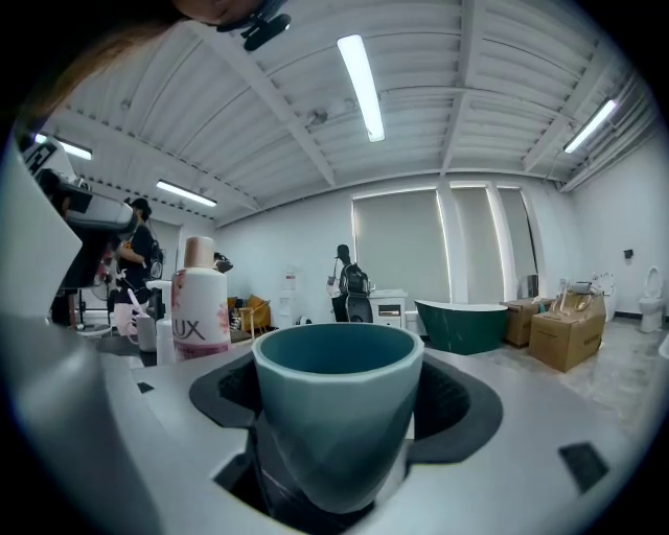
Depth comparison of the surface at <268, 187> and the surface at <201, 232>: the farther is the surface at <201, 232>.
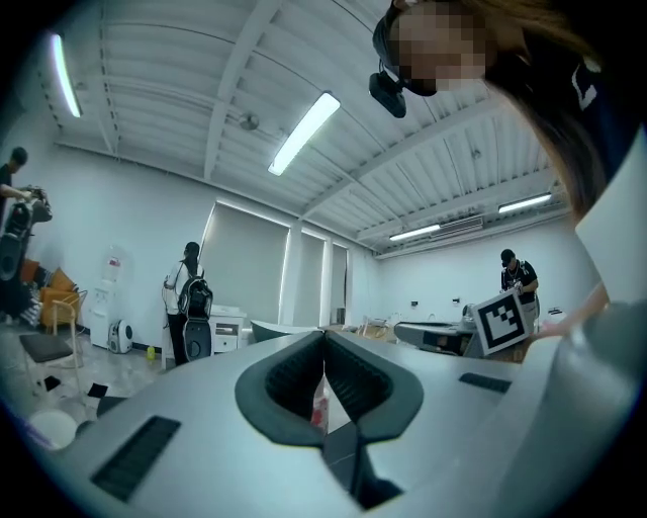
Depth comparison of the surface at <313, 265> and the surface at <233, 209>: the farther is the surface at <313, 265>.
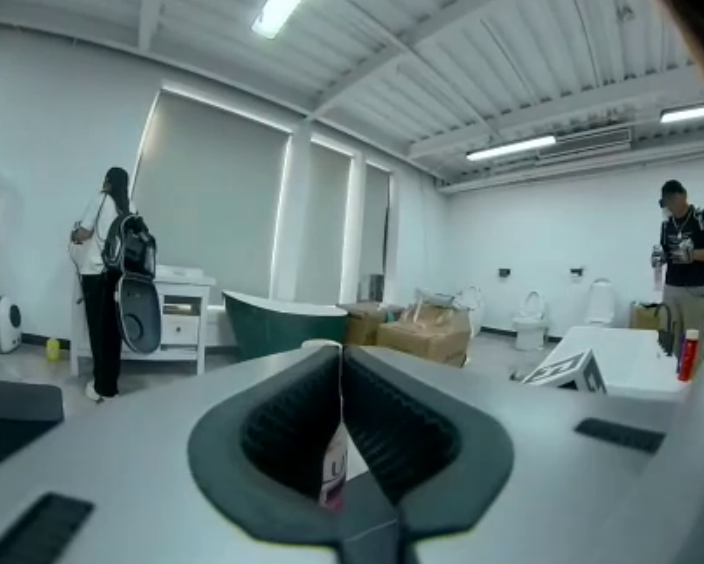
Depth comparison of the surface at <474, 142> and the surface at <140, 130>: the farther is the surface at <474, 142>.
